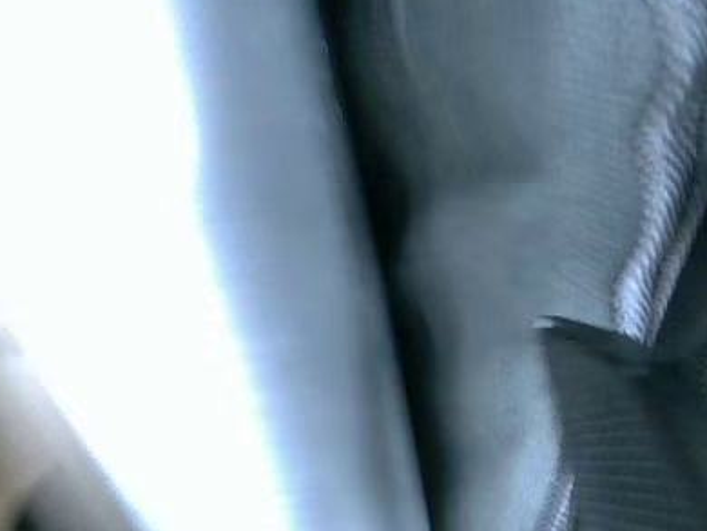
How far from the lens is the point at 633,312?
94 mm

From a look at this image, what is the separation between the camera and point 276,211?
76 mm

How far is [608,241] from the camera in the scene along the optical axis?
0.090m

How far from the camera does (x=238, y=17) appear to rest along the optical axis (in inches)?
2.79

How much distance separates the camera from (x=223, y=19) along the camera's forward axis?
0.229 ft

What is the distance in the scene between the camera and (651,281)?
0.092m

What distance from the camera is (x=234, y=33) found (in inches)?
2.78

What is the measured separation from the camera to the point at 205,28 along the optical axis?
0.224 ft

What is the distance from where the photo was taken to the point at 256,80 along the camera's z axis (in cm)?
7.3
